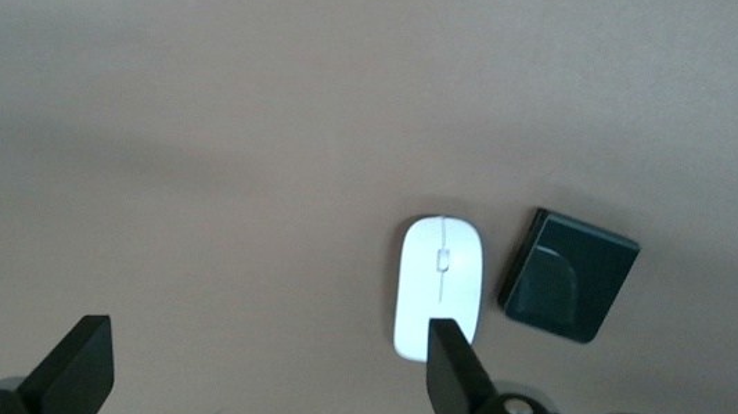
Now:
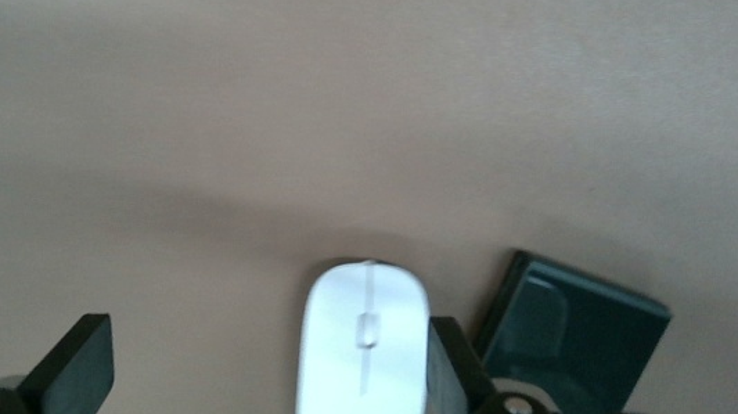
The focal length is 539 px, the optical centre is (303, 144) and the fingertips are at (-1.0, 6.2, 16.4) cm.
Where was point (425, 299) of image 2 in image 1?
[479, 241]
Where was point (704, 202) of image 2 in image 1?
[663, 175]
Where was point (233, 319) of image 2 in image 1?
[349, 257]
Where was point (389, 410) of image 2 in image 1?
[457, 312]
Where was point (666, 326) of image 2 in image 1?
[636, 255]
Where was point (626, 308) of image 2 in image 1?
[610, 244]
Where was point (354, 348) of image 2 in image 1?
[434, 271]
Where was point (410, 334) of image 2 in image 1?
[471, 263]
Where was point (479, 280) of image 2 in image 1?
[514, 228]
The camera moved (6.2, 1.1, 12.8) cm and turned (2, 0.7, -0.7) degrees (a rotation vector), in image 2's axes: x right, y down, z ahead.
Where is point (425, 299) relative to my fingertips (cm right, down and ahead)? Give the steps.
In image 1: (479, 241)
Lens distortion: small
With the camera's turn undone = (479, 241) rotated by (-2, -0.7, 0.7) degrees = (472, 262)
Parallax in x = 472 - 425 = 47 px
Pixels from centre = 472 - 303 = 169 px
Depth = (focal length * move right - pixels from centre * move ahead) / parallax = (539 * 6.2 - 169 * 12.8) / 47 = (3341.8 - 2163.2) / 47 = 1178.6 / 47 = 25.1 cm
Right of the camera = (x - centre x) * depth / focal length = (425 - 303) * 25.1 / 539 = 5.7 cm
Down from the camera = (y - centre y) * depth / focal length = (299 - 144) * 25.1 / 539 = 7.2 cm
Offset = (right, down, depth) - fingertips = (5.7, 7.2, 25.1) - (-1.0, 6.2, 16.4) = (6.7, 1.0, 8.7) cm
Is that point where the fingertips would close? no
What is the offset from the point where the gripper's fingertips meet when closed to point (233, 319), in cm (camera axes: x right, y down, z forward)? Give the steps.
In image 1: (349, 257)
Lens distortion: small
With the camera's turn undone = (349, 257) rotated by (-2, -0.7, 0.7) degrees = (341, 277)
Parallax in x = 341 - 233 = 108 px
Pixels from centre = 341 - 303 = 38 px
Depth = (focal length * move right - pixels from centre * move ahead) / parallax = (539 * 6.2 - 38 * 12.8) / 108 = (3341.8 - 486.4) / 108 = 2855.4 / 108 = 26.4 cm
Right of the camera = (x - centre x) * depth / focal length = (233 - 303) * 26.4 / 539 = -3.4 cm
Down from the camera = (y - centre y) * depth / focal length = (319 - 144) * 26.4 / 539 = 8.6 cm
Offset = (right, down, depth) - fingertips = (-3.4, 8.6, 26.4) - (-1.0, 6.2, 16.4) = (-2.4, 2.4, 10.0) cm
Is that point where the fingertips would close? no
